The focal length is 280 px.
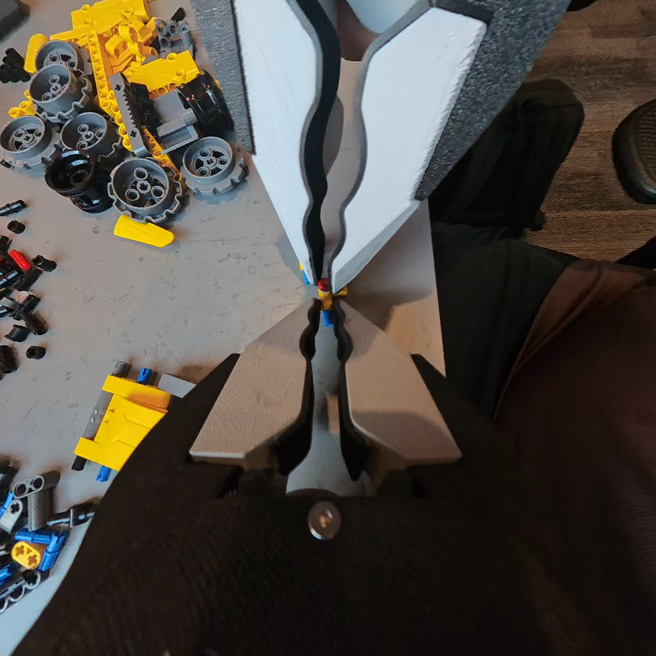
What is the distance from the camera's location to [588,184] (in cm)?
91.3

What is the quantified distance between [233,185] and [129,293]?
3.59 inches

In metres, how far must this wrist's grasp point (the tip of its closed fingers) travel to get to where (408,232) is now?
0.065

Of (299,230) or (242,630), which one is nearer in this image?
(242,630)

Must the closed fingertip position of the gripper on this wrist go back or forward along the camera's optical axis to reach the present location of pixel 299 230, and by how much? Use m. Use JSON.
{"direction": "back", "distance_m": 0.035}

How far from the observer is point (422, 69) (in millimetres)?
69

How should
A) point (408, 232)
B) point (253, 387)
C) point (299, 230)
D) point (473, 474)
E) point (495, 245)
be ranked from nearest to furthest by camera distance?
point (473, 474)
point (253, 387)
point (299, 230)
point (408, 232)
point (495, 245)

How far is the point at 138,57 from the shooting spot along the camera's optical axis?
0.654 feet

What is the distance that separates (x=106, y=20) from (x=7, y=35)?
92 millimetres

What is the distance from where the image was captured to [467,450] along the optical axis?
6.5 cm

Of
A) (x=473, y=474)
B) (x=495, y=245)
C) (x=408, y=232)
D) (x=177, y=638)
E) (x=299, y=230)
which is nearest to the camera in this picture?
(x=177, y=638)

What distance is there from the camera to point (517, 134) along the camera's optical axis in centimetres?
49.7

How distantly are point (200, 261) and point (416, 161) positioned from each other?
0.440ft

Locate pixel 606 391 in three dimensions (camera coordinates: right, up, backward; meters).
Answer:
(0.149, -0.034, -0.147)

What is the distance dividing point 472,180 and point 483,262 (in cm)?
41.2

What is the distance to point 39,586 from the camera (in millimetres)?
129

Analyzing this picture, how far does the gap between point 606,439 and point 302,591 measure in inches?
6.85

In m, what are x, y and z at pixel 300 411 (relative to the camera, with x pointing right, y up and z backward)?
(-0.007, -0.023, -0.075)

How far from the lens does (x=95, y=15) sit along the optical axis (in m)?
0.212

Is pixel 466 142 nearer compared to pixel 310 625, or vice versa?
pixel 310 625

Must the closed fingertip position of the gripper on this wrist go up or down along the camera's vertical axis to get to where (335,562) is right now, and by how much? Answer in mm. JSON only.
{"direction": "down", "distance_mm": 53}

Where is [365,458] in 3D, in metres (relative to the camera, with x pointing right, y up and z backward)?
(0.010, -0.034, -0.071)

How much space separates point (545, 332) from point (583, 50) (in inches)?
60.97

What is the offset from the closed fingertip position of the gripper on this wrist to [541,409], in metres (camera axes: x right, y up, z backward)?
(0.139, -0.068, -0.027)

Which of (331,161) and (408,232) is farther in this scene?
(408,232)

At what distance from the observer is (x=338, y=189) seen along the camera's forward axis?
0.572 feet

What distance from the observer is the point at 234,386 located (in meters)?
0.082
